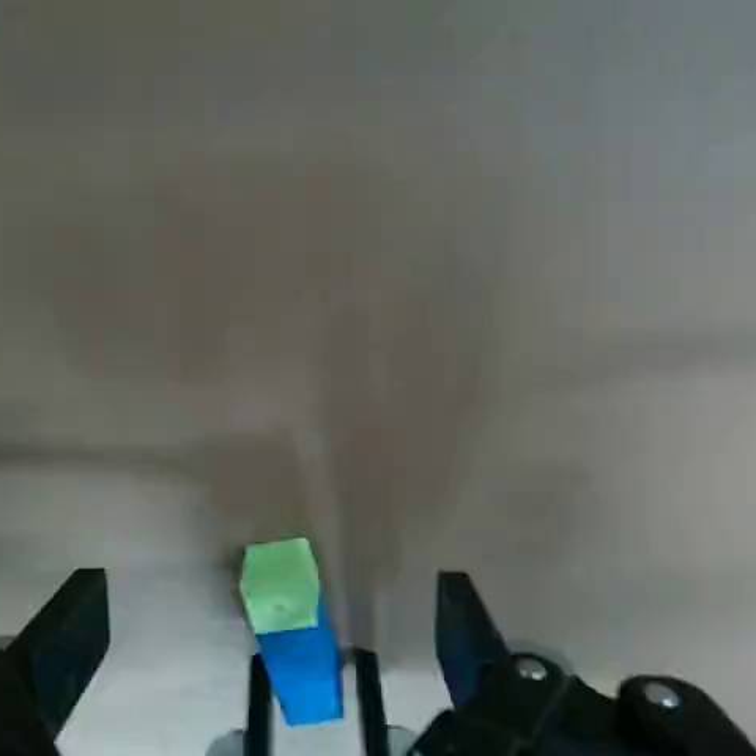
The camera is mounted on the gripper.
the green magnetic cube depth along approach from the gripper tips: 0.014 m
